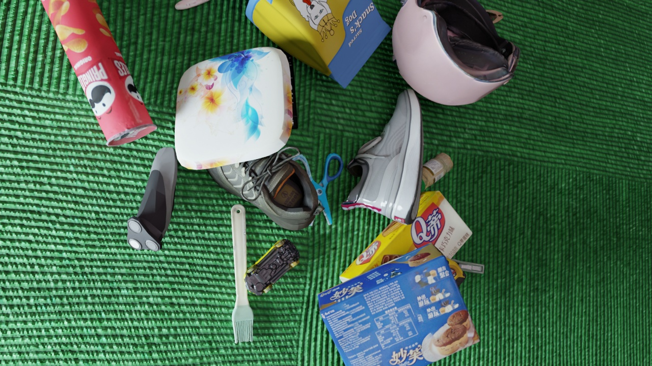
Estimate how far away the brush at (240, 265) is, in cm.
74.1
